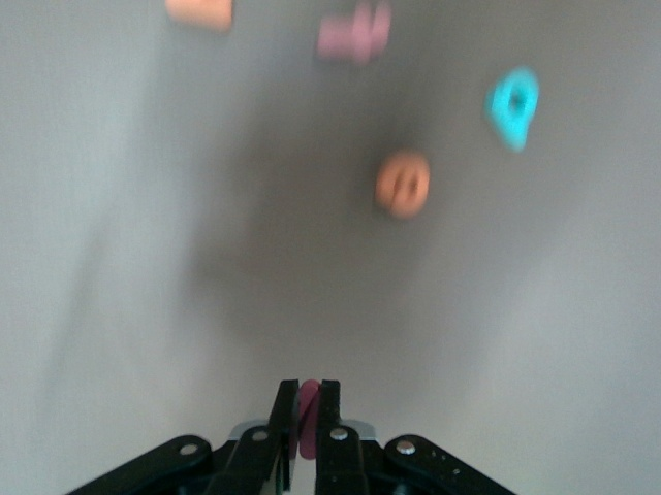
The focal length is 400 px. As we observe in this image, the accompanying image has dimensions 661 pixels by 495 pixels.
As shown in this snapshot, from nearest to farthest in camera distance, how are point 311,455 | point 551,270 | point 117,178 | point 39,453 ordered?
point 311,455
point 117,178
point 39,453
point 551,270

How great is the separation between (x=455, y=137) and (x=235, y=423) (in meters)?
0.20

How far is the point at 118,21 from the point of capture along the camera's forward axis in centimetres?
16.0

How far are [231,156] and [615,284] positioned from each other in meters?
0.26

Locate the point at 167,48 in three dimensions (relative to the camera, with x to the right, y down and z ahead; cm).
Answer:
(-7.0, -8.6, 16.7)

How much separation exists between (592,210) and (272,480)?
247 millimetres

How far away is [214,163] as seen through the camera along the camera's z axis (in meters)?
0.18

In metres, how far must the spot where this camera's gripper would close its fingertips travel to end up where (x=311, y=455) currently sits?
0.02

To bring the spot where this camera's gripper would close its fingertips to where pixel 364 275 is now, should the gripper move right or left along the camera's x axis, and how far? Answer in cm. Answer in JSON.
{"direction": "right", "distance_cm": 2.7}

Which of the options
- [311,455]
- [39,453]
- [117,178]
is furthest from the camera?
[39,453]

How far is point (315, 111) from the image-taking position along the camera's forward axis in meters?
0.19

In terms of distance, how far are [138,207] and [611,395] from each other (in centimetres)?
35.1

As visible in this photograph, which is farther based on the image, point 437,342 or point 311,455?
point 437,342

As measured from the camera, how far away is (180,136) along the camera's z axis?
0.584 feet

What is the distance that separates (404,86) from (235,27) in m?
0.08

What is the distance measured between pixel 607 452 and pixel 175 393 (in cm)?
33.8

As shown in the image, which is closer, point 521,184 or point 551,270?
point 521,184

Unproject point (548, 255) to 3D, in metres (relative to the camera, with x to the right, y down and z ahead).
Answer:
(0.135, 0.002, 0.250)

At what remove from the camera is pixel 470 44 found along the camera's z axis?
0.656 ft

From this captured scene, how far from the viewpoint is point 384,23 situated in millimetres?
180

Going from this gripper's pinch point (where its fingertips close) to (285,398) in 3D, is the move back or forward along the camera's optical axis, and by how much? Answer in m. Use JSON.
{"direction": "back", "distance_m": 0.021}

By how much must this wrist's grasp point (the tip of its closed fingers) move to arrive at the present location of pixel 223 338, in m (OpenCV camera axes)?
(-0.047, -0.017, 0.046)

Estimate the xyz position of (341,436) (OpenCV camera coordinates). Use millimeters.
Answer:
(2, 54, 116)

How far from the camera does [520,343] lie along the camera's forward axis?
26.5 centimetres

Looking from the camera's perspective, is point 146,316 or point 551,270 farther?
point 551,270

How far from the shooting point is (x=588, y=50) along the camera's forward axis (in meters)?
0.22

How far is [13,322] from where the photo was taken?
18.2 centimetres
